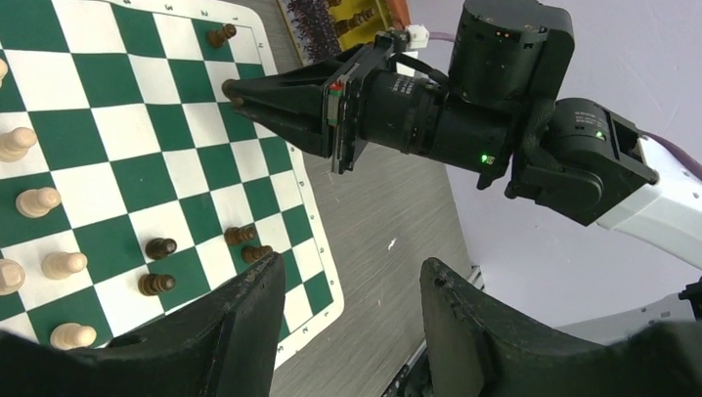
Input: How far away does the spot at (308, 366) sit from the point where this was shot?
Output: 41.2 cm
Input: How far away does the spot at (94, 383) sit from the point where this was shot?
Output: 4.6 cm
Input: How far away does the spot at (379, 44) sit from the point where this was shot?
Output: 33.8 cm
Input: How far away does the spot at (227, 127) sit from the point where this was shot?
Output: 38.2 cm
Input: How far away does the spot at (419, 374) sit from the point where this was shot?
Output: 56.9 cm
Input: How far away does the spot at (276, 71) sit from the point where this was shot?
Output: 45.2 cm
